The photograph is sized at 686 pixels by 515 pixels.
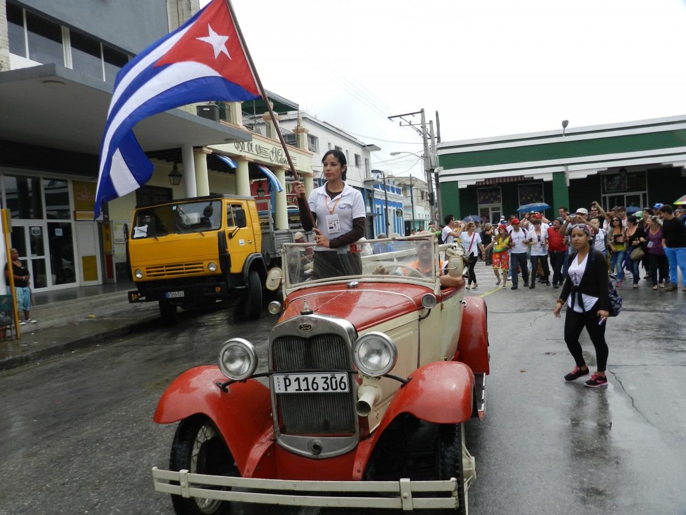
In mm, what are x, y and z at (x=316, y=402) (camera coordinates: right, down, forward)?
(-147, 796, 2988)

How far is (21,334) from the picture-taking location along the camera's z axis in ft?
32.1

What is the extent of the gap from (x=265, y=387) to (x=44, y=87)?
9.06m

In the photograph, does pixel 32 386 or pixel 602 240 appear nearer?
pixel 32 386

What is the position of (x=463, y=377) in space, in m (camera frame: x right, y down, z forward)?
(0.66, 0.66, 2.99)

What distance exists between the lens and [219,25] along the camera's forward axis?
4.71m

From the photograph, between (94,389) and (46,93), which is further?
(46,93)

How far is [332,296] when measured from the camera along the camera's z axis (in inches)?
144

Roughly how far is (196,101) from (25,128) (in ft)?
34.3

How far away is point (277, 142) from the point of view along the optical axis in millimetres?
24062

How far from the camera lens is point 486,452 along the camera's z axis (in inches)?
151

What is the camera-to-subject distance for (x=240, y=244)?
34.1ft

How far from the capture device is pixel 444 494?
2.81 metres

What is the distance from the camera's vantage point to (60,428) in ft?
16.2

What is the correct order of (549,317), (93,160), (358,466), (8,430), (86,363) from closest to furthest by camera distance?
(358,466) < (8,430) < (86,363) < (549,317) < (93,160)

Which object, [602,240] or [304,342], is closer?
[304,342]

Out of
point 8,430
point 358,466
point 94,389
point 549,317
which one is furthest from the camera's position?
point 549,317

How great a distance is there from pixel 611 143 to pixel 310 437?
2969 centimetres

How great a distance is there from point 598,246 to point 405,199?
173 feet

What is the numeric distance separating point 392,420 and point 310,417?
47cm

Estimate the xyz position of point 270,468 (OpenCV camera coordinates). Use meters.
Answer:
(-0.41, 1.18, 3.05)

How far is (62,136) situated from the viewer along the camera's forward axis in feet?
45.8

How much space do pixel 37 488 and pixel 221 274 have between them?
6327 mm
